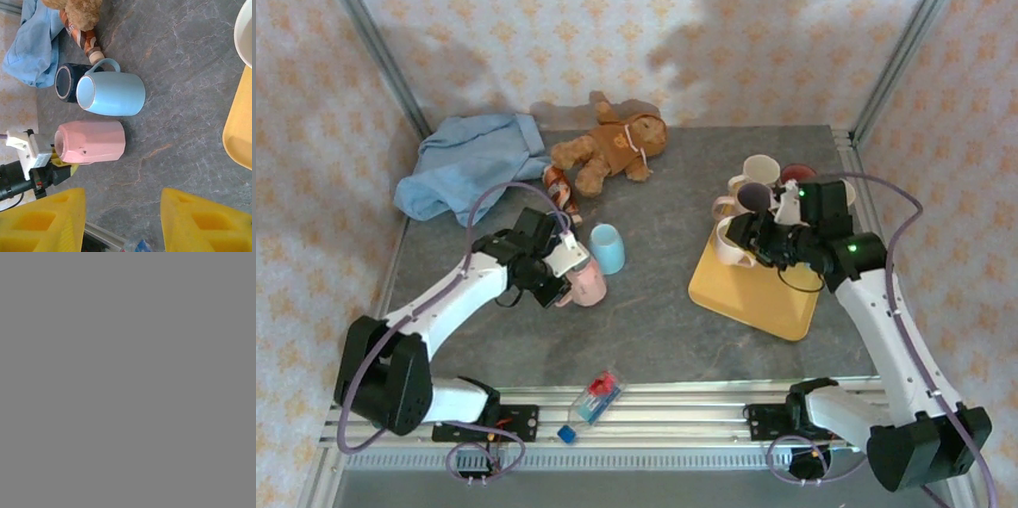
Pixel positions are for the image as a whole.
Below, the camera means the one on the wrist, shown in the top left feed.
Teleop here, how wide is the light-blue mug at (112, 93) so I can set the jaws? Give it in cm. Roughly is fine. 12
